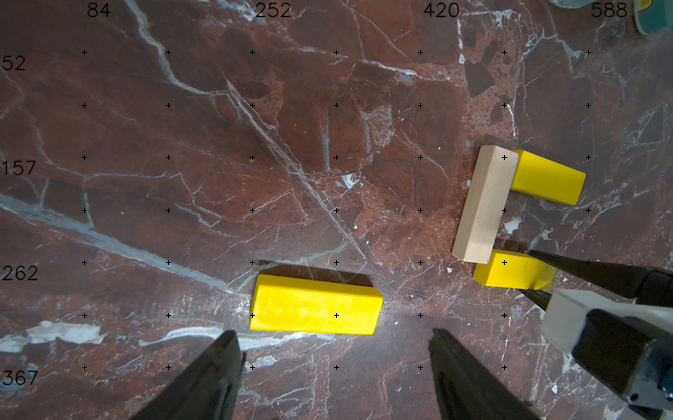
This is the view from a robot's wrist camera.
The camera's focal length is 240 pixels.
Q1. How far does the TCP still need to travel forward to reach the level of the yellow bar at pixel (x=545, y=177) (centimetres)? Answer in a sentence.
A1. Along the tool axis, the yellow bar at pixel (x=545, y=177) sits beyond the tool tip by 13.2 centimetres.

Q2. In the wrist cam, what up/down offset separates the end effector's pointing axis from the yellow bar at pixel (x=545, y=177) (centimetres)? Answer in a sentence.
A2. In the wrist view, the vertical jog that puts the tool tip in line with the yellow bar at pixel (x=545, y=177) is 1.9 centimetres up.

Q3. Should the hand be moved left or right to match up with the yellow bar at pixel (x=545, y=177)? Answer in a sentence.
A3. The yellow bar at pixel (x=545, y=177) lies to the gripper's right.

